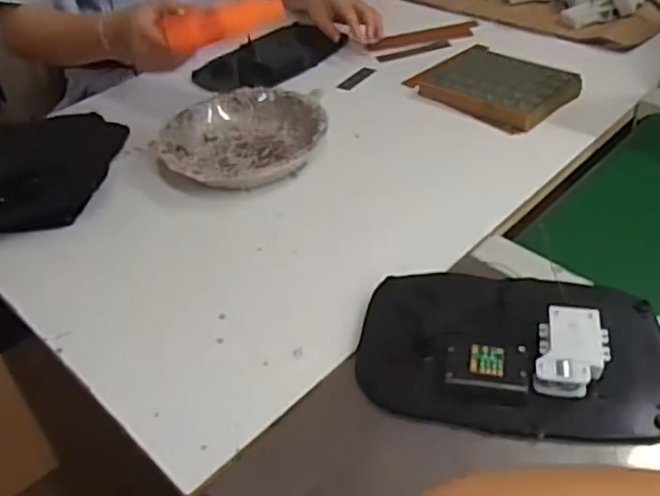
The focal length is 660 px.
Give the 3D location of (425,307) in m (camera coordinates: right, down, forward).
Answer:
(0.076, 0.047, 0.524)

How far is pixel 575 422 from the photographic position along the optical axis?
1.499 feet

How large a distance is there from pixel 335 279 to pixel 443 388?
0.17 m

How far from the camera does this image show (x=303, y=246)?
25.18 inches

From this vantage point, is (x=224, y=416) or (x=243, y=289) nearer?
(x=224, y=416)

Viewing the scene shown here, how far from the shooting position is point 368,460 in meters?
0.45

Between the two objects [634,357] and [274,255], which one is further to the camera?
[274,255]

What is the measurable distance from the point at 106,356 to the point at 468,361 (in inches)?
11.78

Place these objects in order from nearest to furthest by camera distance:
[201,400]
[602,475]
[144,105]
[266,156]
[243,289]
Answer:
[602,475], [201,400], [243,289], [266,156], [144,105]

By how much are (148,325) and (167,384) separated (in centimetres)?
7.2

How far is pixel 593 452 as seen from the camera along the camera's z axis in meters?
0.44

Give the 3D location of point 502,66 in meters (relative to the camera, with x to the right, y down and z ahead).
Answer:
(0.225, -0.237, 0.846)

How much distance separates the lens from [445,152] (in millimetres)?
739

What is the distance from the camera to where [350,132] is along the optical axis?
0.79 metres

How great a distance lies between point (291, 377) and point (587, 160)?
0.42 metres

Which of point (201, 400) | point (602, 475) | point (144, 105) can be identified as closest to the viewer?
point (602, 475)

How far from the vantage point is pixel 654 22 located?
887mm

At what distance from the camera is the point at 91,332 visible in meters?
0.58

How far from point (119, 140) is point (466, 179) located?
43.2cm

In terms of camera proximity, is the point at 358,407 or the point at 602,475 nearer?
the point at 602,475

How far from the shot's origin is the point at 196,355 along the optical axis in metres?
0.55

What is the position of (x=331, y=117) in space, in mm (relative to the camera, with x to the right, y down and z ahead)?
(2, -162, 815)

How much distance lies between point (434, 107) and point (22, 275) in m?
0.50
